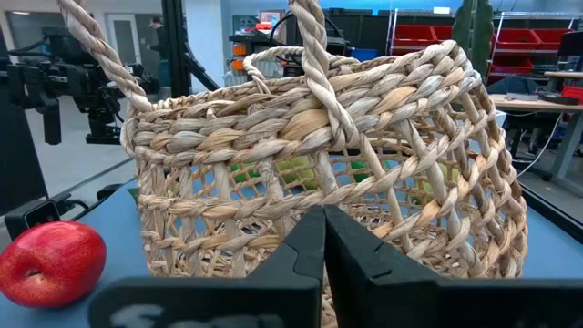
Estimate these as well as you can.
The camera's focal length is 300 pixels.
* **the surface at column 287, row 99 distance to camera (centimetres):** 12.5
* **the surface at column 298, row 212 camera distance (centimetres):** 12.1
* **distance the surface at column 432, row 39 to the surface at column 522, row 232 (centimetres):** 448.2
* **the surface at column 320, row 102 distance from lens (centimetres):** 12.4
* **the surface at column 432, row 39 camera depth (centimetres):** 391.7
